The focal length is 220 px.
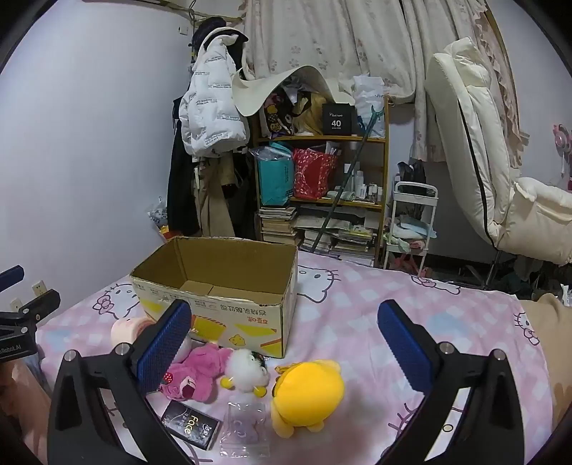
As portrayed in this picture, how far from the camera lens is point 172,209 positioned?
1.117 meters

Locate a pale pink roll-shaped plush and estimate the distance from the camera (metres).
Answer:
(127,329), 0.231 metres

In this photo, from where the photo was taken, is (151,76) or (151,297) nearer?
(151,297)

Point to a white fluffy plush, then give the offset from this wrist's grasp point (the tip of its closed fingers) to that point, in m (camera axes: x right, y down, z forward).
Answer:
[247,368], offset (-0.047, 0.124, 0.104)

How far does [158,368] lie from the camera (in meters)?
0.062

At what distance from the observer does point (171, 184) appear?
1092 millimetres

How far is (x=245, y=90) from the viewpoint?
0.956m

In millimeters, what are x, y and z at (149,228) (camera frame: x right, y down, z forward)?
(-846, -55, 1203)

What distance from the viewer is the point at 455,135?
1.840ft

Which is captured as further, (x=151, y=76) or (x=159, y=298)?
(x=151, y=76)

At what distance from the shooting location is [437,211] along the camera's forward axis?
1080 millimetres

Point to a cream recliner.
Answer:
(476, 150)

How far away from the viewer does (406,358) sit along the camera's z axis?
6.8cm

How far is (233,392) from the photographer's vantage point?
232mm

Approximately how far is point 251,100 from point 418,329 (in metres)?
1.052

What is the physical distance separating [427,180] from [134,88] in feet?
5.943

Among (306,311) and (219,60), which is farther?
(219,60)

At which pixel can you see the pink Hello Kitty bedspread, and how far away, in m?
(358, 297), 0.406 m

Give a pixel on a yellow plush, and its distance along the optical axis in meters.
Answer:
(307,393), 0.200 meters

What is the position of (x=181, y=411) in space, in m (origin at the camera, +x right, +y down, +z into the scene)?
(-0.129, 0.218, 0.189)

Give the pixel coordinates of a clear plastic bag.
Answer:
[245,429]

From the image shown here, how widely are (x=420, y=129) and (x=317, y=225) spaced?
0.777 meters

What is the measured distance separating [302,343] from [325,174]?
907 mm
